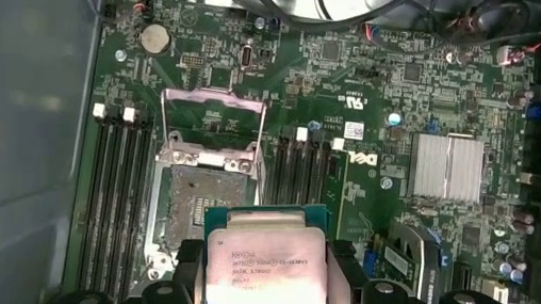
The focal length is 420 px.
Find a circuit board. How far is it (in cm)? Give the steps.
Location: (358, 111)
Endpoints: (83, 145), (520, 159)
Apparent size = sqrt((520 - 83)^2 + (159 - 145)^2) = 437 px
Real size: about 30.2 cm
Distance from the camera = focal length * real size / apparent size = 420 * 30.2 / 437 = 29.0 cm
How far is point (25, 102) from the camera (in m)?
0.215
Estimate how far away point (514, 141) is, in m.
0.289
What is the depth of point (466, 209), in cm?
28.6
